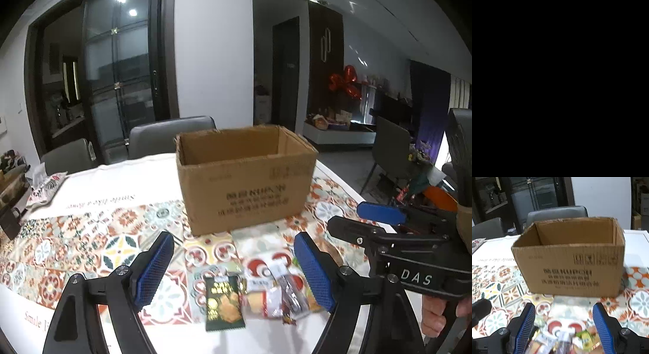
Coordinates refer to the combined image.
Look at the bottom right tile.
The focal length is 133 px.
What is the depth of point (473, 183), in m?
1.376
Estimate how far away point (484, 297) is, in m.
0.379
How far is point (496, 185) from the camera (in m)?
2.511
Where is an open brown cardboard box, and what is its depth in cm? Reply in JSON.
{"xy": [570, 269], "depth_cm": 26.8}
